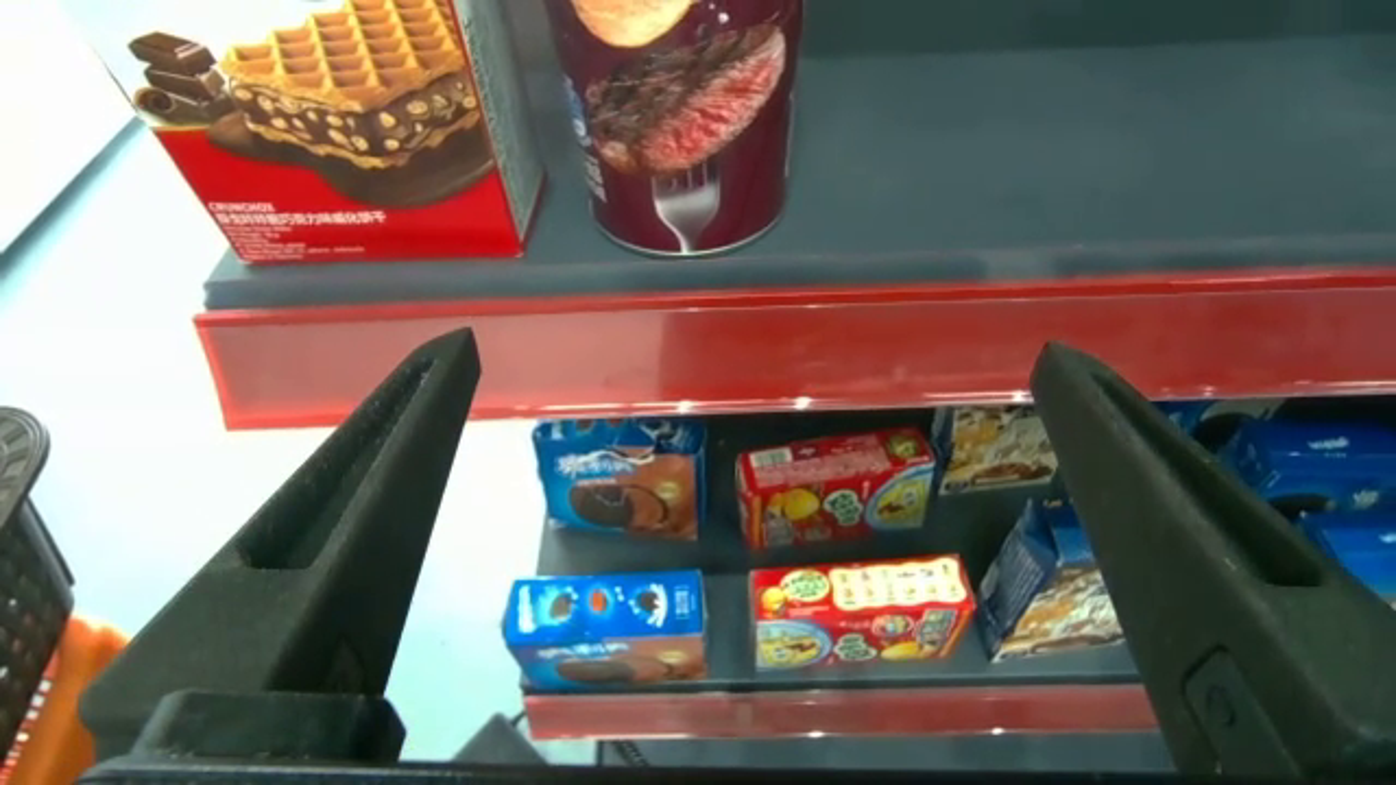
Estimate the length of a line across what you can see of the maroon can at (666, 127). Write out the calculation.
Actual size: about 6.2 cm
Opposite edges: (574, 127), (790, 127)
Size in the image = 790 - 574 = 216 px
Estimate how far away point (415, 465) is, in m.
0.099
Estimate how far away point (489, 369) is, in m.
0.227
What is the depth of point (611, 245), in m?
0.227
